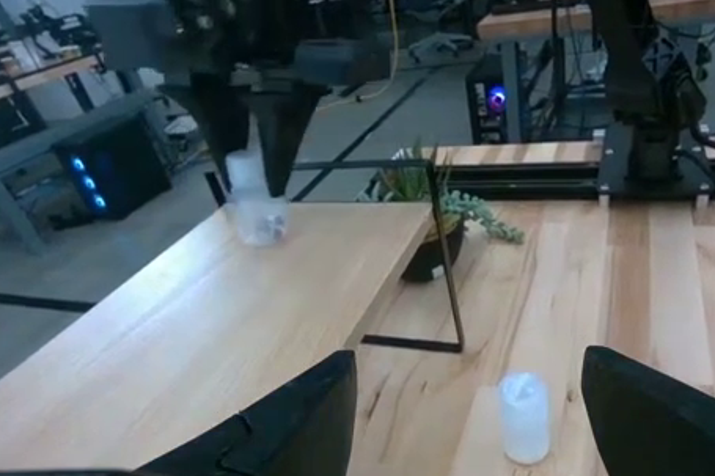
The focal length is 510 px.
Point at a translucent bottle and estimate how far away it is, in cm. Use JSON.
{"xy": [256, 208], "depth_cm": 35.2}
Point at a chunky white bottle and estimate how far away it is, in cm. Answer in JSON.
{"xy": [522, 387], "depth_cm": 33.5}
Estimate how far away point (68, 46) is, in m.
3.511
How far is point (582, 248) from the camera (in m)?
0.565
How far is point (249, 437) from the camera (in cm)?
6.7
